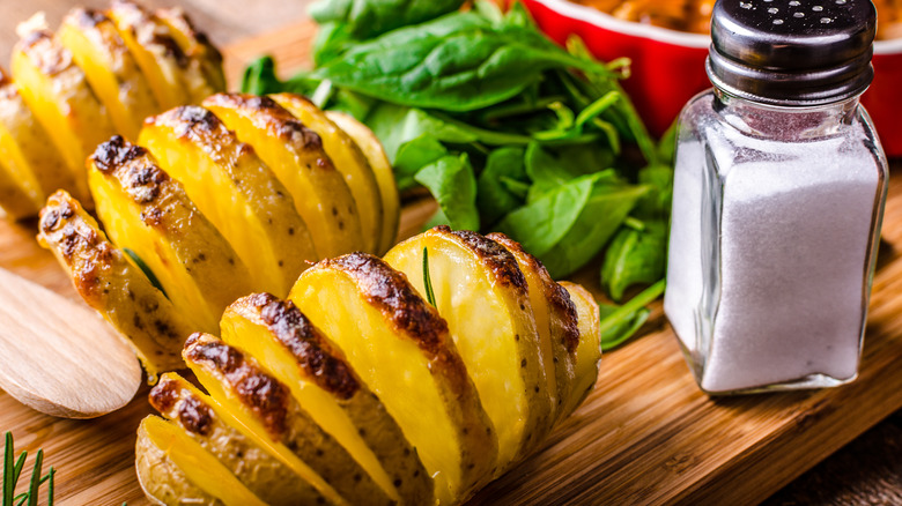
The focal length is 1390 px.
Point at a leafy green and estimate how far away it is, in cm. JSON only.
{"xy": [451, 62], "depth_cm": 39.1}
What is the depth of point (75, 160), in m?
0.389
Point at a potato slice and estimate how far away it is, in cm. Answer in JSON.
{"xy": [487, 328], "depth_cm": 28.2}
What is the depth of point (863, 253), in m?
0.316
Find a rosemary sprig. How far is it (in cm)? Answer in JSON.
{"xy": [428, 278], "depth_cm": 28.7}
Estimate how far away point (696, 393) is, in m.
0.337
